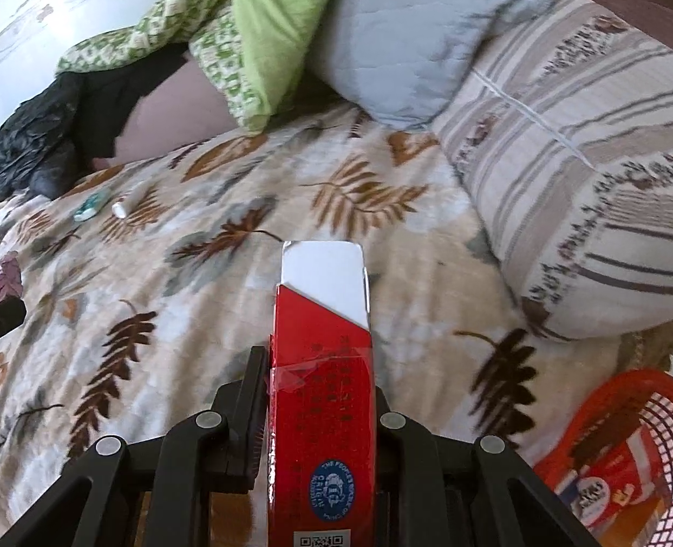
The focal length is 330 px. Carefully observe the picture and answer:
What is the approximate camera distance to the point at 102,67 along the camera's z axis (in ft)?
1.737

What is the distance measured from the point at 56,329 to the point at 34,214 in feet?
1.506

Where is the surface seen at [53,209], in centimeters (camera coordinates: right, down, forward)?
(-61.4, -14.0, 52.3)

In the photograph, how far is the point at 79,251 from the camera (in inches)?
15.49

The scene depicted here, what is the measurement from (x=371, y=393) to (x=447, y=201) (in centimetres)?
33.0

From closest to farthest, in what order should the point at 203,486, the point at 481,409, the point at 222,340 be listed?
the point at 203,486, the point at 481,409, the point at 222,340

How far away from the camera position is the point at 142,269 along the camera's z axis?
13.77 inches

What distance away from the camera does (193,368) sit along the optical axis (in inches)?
9.68

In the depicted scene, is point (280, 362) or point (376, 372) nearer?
point (280, 362)

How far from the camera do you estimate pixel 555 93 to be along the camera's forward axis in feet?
0.828

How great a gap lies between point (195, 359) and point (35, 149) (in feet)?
2.381

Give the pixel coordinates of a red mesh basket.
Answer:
[670,415]

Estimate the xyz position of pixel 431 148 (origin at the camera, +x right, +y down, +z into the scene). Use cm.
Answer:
(14.5, -18.4, 45.9)

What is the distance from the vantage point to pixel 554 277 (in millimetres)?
188

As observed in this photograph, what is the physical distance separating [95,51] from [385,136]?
703mm

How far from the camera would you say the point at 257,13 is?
15.56 inches

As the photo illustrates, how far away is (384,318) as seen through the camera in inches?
10.26

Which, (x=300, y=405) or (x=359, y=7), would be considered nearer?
(x=300, y=405)
